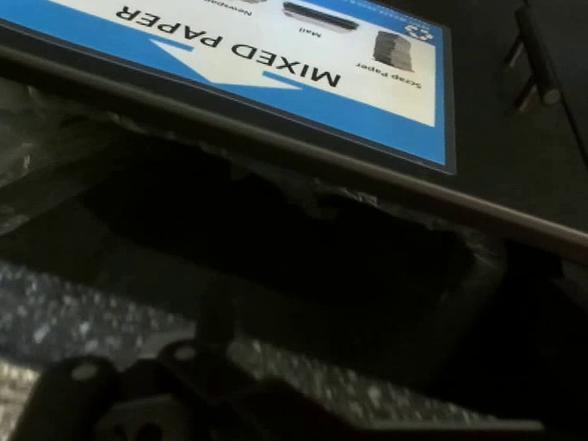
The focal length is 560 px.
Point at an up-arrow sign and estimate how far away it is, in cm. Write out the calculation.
Position in the image: (228, 70)
Edges: (160, 48), (281, 88)
Size in the image = √((281 − 160)² + (88 − 48)²) = 127 px
Actual size ≈ 7.6 cm
Distance from the camera = focal length × actual size ÷ size in the image = 560 × 7.6 ÷ 127 = 33.5 cm
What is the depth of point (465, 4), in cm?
53.8
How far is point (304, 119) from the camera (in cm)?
31.6
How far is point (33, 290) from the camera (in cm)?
18.3
